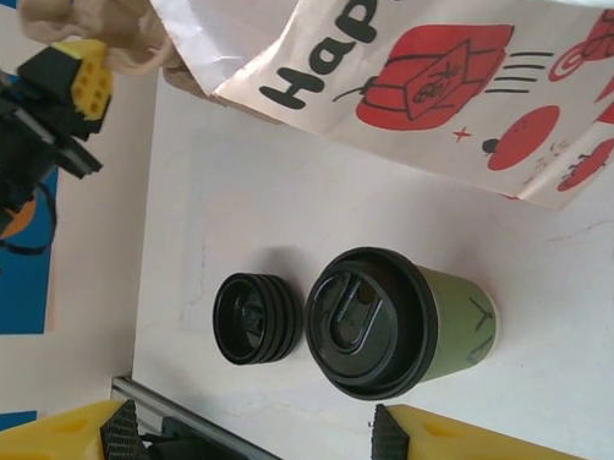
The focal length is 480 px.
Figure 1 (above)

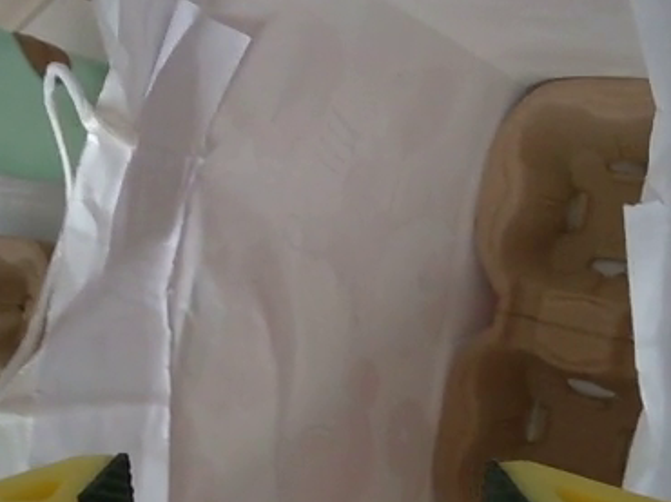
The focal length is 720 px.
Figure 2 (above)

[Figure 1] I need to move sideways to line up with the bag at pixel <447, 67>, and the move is 2.6in right.
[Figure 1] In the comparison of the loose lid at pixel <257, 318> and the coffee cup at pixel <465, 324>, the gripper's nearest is the coffee cup.
